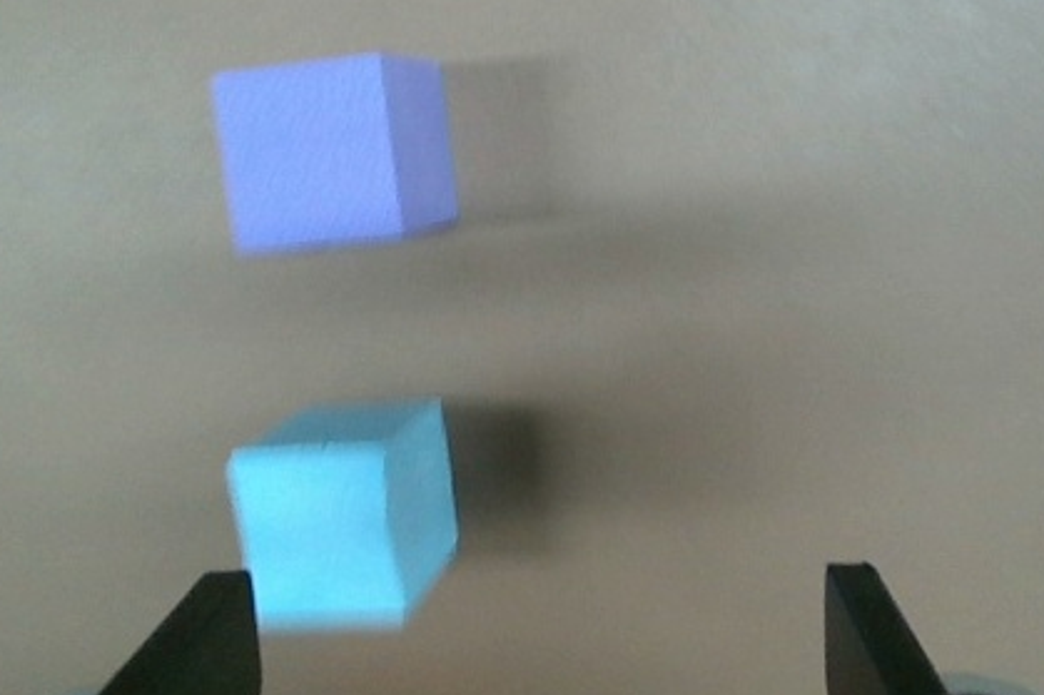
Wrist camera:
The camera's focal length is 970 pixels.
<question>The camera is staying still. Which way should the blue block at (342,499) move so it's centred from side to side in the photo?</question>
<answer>Right</answer>
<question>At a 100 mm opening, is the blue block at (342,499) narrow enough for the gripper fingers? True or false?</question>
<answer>True</answer>
